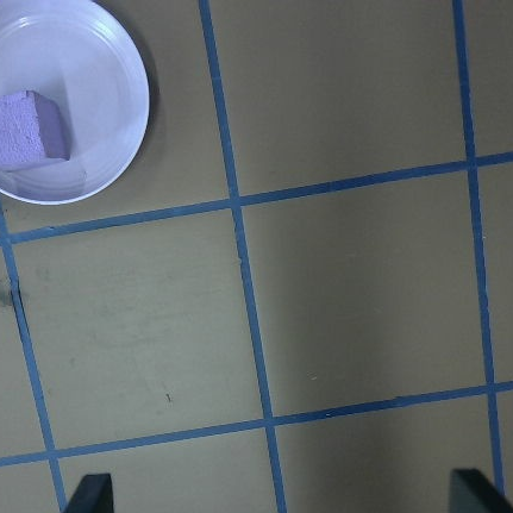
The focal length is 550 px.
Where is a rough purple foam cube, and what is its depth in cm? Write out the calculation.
Location: (18, 124)
Opposite edges: (12, 94), (29, 167)
Span in pixels = sqrt((29 - 12)**2 + (167 - 94)**2) = 75 px
True span ~ 6.4 cm
Distance from the camera = focal length * true span / span in pixels = 550 * 6.4 / 75 = 46.9 cm
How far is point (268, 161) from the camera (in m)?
0.56
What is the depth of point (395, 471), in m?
0.60
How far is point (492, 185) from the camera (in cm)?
55.7
